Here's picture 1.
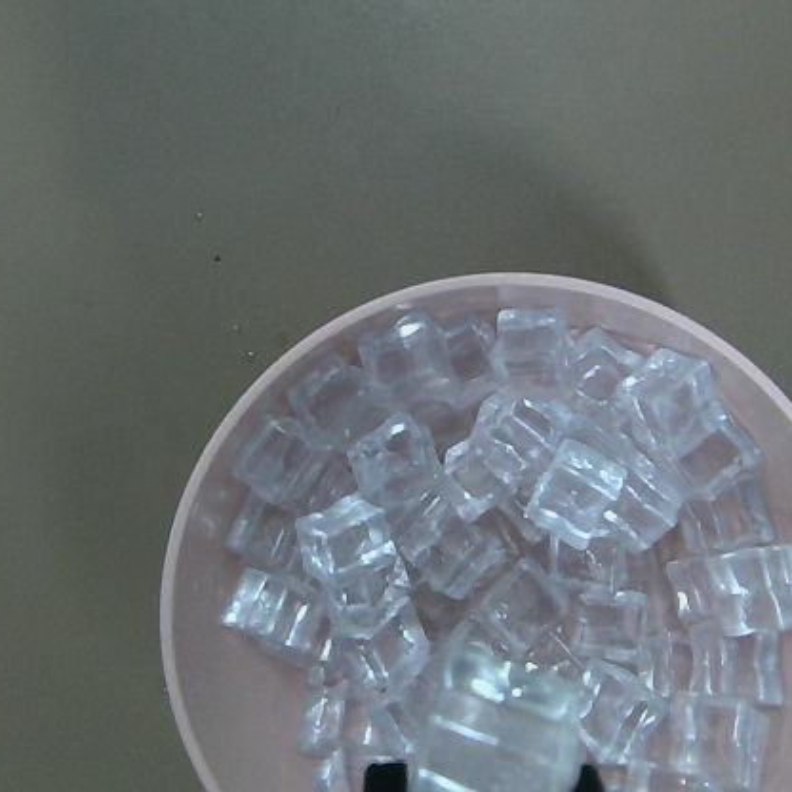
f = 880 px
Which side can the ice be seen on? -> right
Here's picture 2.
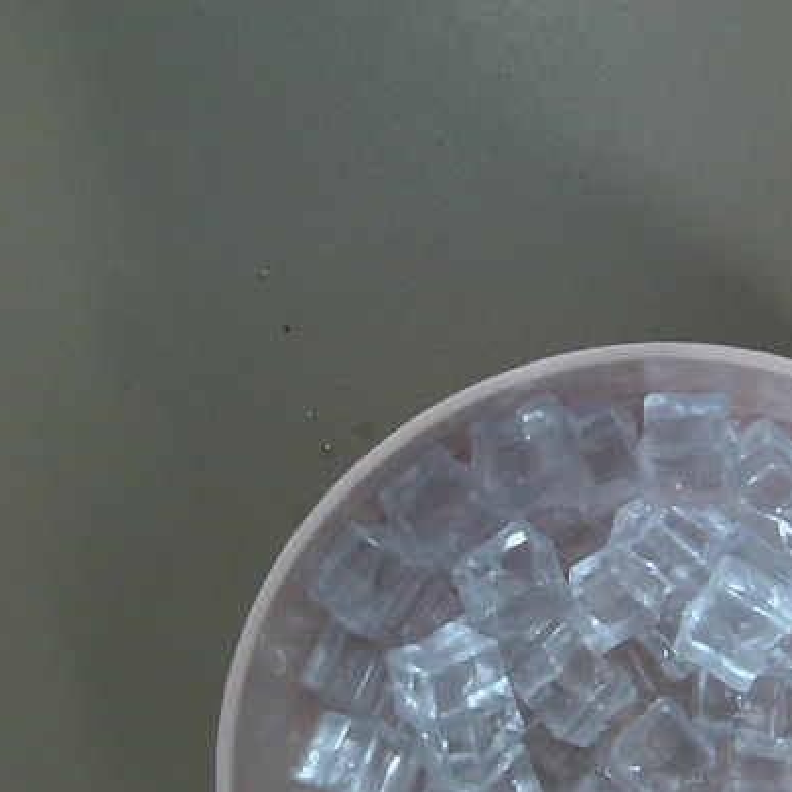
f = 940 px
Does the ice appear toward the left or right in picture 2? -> right
